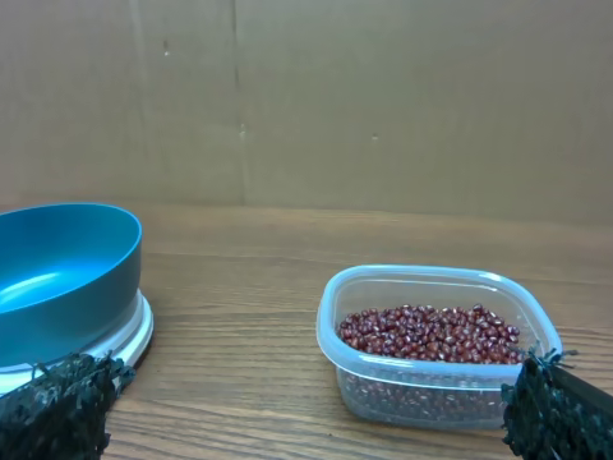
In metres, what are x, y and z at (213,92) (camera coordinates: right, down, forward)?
(-0.130, -0.194, 0.586)

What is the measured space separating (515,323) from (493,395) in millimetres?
79

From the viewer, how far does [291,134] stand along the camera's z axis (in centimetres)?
59.6

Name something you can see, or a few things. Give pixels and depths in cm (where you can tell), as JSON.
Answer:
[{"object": "scale", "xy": [115, 344], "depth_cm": 32.3}, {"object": "beans", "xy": [431, 329], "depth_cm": 32.0}, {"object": "clear container", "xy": [436, 382]}, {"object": "bowl", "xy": [27, 276], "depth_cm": 38.0}]

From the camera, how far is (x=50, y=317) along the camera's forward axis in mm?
267

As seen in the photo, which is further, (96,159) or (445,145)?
(96,159)

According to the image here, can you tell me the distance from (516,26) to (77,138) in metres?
0.638

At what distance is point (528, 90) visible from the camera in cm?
52.5

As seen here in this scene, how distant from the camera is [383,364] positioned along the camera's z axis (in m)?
0.247

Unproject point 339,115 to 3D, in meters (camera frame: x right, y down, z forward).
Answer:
(0.046, -0.159, 0.575)

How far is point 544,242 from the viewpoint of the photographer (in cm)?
52.9

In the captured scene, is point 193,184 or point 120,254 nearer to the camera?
point 120,254

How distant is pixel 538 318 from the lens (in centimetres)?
28.3

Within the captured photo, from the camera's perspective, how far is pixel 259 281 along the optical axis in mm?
459

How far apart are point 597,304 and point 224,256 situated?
0.410m

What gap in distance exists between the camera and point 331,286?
0.318 m

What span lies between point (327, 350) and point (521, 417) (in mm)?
179

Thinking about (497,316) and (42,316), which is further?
(497,316)
